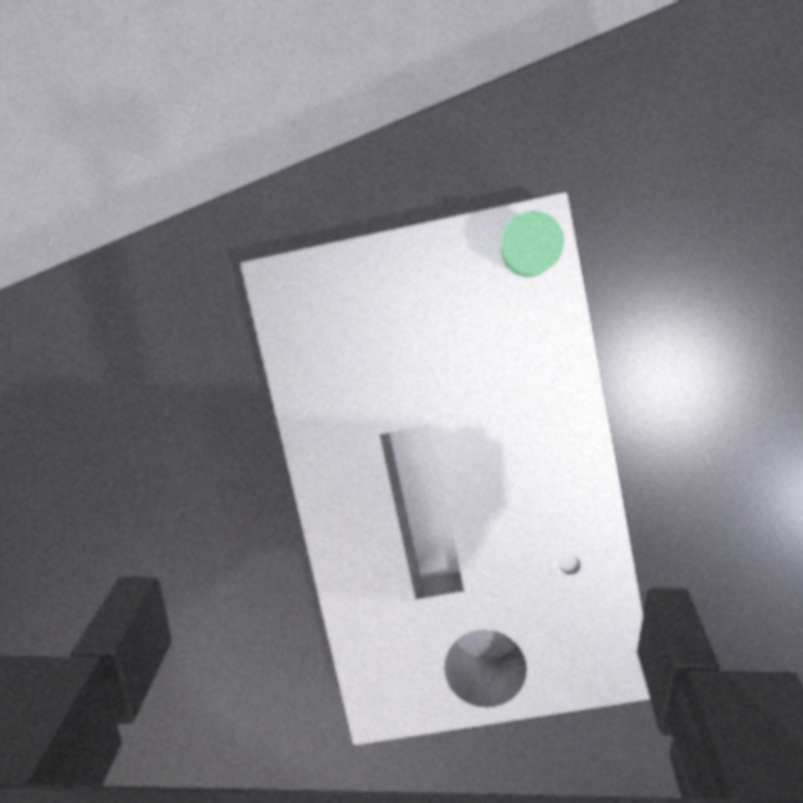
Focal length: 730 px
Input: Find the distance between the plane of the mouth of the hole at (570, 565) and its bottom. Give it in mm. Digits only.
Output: 6
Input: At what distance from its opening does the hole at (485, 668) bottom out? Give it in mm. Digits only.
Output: 44
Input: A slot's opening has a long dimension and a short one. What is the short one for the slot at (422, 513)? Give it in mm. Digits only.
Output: 22
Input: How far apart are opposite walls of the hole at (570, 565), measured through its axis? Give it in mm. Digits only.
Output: 9
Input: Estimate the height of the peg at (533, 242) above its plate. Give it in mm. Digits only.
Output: 42
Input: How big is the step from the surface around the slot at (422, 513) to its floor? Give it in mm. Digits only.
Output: 25
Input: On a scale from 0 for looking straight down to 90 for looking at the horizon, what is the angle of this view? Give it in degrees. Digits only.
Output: 11
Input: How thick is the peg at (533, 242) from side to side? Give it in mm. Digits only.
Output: 21
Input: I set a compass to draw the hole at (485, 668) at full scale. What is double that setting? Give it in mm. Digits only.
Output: 36
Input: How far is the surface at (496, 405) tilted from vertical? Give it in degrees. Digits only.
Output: 90
